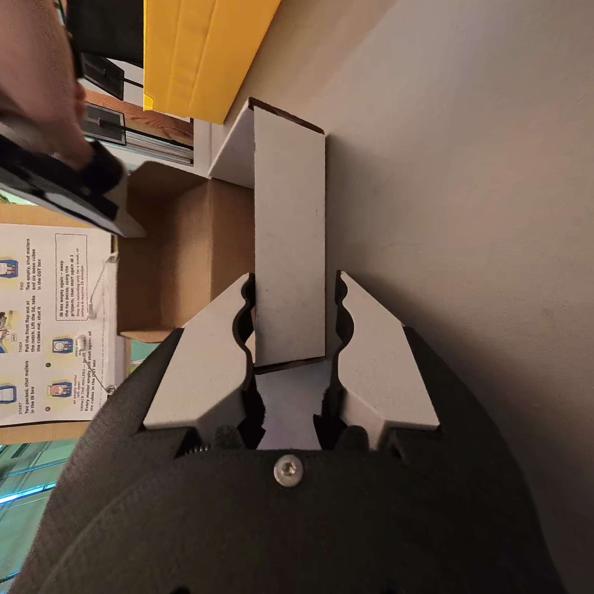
The yellow bin at (199, 48) to the lid at (167, 257), how far? Round it. 22 cm
please estimate depth for the lid at (167, 257)
Round it. 28 cm
The yellow bin at (199, 48) or the point at (87, 13): which one is nearer the camera? the yellow bin at (199, 48)
